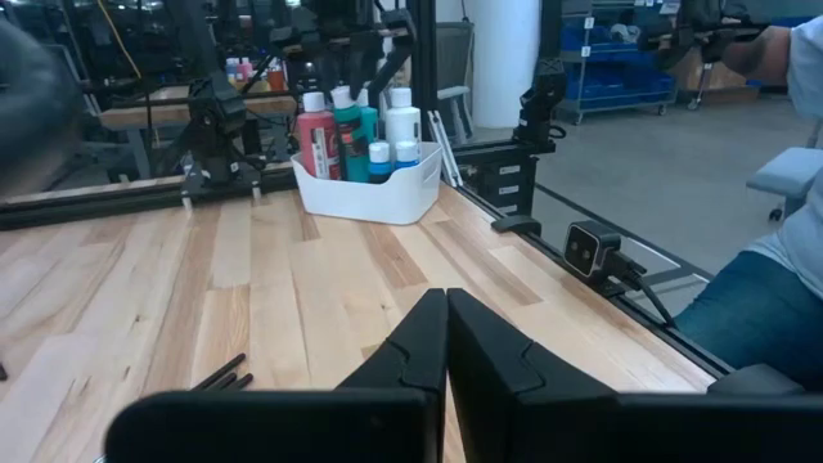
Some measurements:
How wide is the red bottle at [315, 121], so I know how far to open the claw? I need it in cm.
Approx. 4.8 cm.
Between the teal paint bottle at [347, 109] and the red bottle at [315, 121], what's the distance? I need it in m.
Approx. 0.046 m.
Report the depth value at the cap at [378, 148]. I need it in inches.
Approx. 21.5 in.
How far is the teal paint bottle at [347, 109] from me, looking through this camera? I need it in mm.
Approx. 552 mm.
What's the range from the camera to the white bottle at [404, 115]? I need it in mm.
Approx. 550 mm.
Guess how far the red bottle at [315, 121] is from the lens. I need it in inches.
Approx. 21.8 in.
